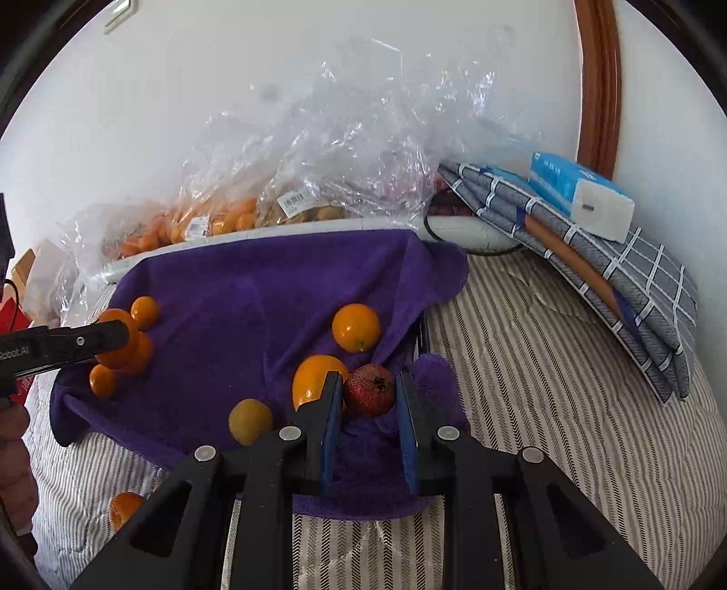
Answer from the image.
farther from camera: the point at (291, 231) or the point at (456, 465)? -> The point at (291, 231)
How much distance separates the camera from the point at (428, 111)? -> 7.4 in
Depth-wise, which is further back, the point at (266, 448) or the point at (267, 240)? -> The point at (267, 240)
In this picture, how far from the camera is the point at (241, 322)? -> 8.4 in
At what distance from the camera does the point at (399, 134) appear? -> 8.9 in
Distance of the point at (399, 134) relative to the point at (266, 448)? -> 10.5 in
